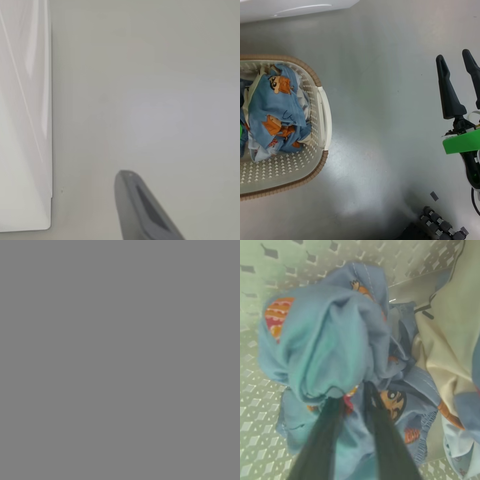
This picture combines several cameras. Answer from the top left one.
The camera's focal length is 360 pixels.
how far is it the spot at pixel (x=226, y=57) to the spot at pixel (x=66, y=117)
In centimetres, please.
about 25.4 cm

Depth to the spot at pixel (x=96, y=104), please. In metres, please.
about 0.516 m

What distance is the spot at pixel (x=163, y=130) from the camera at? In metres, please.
about 0.484 m

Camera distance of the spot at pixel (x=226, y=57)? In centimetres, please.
about 56.9 cm

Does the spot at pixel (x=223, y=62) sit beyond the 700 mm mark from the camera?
no

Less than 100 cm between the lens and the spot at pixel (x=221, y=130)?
yes

